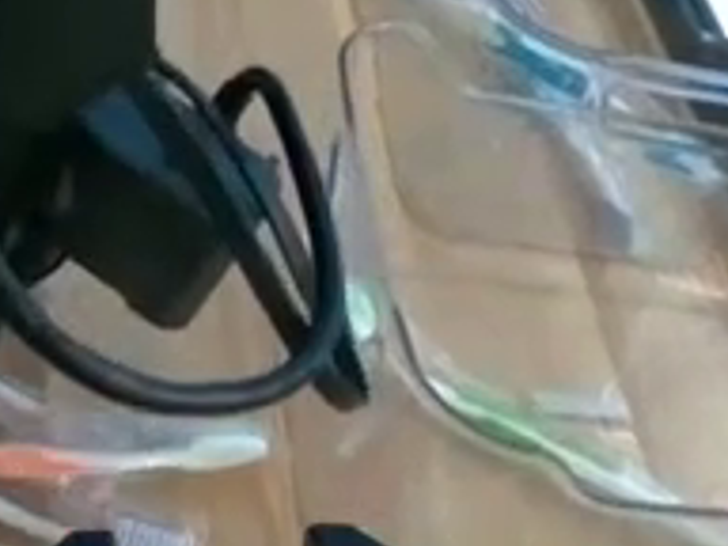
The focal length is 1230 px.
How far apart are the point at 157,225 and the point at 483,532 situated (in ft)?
0.639

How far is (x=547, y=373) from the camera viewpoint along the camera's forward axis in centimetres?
49.0

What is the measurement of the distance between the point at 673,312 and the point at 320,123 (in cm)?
16.5

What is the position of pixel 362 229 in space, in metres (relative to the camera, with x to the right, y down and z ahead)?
(-0.003, -0.017, 0.507)

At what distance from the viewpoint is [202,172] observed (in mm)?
285

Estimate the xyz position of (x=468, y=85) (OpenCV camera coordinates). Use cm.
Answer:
(4.4, -8.5, 59.3)

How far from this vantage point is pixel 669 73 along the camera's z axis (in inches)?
24.72

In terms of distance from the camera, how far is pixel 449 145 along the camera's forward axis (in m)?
0.560

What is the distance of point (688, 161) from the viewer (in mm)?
583

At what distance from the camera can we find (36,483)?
368 millimetres

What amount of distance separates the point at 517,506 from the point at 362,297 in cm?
9.7

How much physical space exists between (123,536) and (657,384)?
0.235 meters

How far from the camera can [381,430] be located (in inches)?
17.27

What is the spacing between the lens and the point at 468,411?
1.497 ft

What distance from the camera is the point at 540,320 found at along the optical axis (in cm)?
50.9

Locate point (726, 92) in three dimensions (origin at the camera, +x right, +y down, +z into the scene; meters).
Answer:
(0.162, -0.082, 0.621)

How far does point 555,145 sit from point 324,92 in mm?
106
